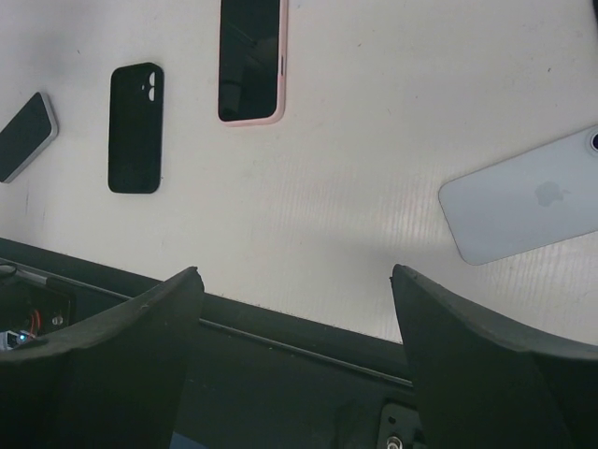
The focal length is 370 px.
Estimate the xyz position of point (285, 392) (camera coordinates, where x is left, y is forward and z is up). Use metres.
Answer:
(0.014, 0.356, -0.160)

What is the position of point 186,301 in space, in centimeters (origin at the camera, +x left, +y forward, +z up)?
(4.0, 12.8, -2.5)

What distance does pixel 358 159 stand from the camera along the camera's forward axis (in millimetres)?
330

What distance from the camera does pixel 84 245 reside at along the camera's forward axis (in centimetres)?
47.4

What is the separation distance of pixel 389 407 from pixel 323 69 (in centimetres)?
31.3

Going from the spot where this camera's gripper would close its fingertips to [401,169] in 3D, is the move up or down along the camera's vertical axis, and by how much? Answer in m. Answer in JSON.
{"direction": "up", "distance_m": 0.069}

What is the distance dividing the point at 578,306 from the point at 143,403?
0.30m

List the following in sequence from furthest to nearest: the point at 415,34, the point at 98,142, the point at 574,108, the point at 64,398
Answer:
the point at 98,142, the point at 415,34, the point at 574,108, the point at 64,398

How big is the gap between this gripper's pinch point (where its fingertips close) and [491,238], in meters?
0.20

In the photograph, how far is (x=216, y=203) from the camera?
1.284 ft

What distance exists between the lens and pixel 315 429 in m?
0.34

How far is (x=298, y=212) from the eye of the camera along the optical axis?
35.4 cm

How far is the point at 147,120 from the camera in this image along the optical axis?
0.43 metres

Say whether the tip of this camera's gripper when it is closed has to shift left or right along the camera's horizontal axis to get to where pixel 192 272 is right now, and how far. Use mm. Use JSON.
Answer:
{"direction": "left", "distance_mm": 39}

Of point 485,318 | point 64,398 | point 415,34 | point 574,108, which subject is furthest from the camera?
point 415,34

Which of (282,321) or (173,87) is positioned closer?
(282,321)

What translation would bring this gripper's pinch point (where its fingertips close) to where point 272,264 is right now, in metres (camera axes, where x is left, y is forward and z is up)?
(0.026, 0.216, -0.017)

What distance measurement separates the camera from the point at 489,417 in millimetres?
74

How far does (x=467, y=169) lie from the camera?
295 millimetres

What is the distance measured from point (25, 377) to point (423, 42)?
0.34 metres

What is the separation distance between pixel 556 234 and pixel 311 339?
22.2 cm

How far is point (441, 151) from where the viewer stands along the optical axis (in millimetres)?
302

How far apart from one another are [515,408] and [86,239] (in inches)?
20.40

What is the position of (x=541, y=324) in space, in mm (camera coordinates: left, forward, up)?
(-184, 275, -72)

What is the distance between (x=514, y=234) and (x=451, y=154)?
0.08m

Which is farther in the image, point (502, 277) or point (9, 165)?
point (9, 165)

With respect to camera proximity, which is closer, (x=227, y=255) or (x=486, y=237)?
(x=486, y=237)
